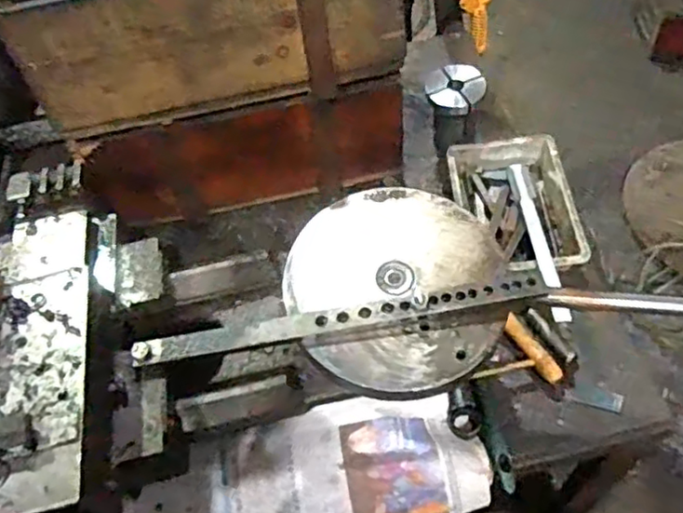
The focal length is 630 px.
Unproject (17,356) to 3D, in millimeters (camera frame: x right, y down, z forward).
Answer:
(-236, 70, 476)

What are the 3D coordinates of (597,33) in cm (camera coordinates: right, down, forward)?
(86.9, -75.6, 204.4)

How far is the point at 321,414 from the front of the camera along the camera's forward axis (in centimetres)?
59.5

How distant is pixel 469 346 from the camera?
0.512 m

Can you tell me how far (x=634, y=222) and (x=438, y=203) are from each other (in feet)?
3.847

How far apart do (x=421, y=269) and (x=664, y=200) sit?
1.208m

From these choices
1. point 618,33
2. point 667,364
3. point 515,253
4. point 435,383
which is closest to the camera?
point 435,383

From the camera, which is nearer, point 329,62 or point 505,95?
point 329,62

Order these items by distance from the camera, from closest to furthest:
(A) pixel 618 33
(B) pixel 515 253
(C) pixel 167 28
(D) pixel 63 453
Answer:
(D) pixel 63 453
(C) pixel 167 28
(B) pixel 515 253
(A) pixel 618 33

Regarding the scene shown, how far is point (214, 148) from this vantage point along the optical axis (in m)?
0.681

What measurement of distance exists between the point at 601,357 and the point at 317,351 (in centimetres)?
30.1

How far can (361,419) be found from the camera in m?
0.595

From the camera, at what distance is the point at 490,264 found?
0.545 metres

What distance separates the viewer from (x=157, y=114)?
0.616 meters

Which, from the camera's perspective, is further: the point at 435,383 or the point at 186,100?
the point at 186,100

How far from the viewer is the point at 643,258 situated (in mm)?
1459

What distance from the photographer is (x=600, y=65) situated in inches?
78.84

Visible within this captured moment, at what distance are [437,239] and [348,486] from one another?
0.227 m

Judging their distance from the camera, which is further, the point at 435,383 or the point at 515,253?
the point at 515,253

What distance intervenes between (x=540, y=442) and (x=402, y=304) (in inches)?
8.21

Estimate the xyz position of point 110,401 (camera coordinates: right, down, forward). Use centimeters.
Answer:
(-17.5, 10.7, 49.8)

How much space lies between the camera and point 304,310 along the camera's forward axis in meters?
0.539

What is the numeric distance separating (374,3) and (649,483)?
107.5 centimetres
